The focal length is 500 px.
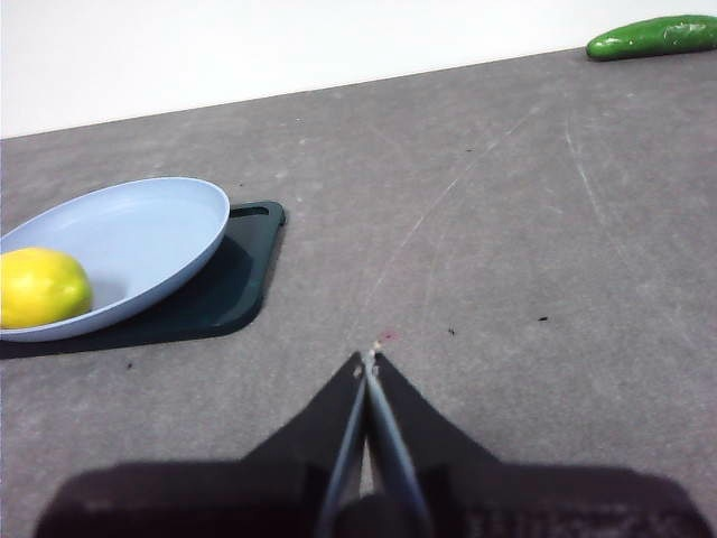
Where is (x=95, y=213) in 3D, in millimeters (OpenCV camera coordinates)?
(-239, -48, 448)

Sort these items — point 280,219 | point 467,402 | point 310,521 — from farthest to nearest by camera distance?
point 280,219, point 467,402, point 310,521

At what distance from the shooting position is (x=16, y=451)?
0.273m

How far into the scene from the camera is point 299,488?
5.5 cm

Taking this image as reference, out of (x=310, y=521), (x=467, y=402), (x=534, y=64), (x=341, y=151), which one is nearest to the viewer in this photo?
(x=310, y=521)

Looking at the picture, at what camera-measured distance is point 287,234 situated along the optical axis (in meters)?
0.414

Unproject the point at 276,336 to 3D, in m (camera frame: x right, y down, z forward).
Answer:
(-0.057, 0.043, 0.316)

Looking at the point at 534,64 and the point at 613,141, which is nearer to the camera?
the point at 613,141

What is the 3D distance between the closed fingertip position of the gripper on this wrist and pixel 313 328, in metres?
0.196

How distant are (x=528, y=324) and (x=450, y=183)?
0.610 feet

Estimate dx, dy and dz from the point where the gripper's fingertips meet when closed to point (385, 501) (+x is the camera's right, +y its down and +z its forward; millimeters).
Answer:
(3, 15, -26)

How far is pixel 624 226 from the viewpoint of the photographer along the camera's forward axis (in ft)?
1.150

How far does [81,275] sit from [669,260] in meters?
0.371

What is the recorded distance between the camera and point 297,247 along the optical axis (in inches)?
15.57

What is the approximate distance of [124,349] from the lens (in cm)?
32.8

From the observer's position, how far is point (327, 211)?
1.429 feet

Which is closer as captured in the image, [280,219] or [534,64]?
[280,219]

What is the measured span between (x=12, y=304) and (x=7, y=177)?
0.420 meters

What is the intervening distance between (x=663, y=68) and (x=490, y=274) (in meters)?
0.436

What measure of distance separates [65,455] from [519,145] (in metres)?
0.429

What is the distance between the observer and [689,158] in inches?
16.20

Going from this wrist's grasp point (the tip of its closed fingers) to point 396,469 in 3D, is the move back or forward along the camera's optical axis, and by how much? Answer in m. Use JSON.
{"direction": "back", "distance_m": 0.034}

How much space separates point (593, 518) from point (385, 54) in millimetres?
730

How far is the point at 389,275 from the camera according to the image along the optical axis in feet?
1.145

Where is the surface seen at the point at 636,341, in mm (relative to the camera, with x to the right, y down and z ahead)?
(142, 39, 268)

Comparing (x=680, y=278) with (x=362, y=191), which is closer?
(x=680, y=278)

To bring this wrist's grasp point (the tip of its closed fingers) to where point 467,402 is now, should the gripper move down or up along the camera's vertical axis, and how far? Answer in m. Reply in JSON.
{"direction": "down", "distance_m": 0.038}
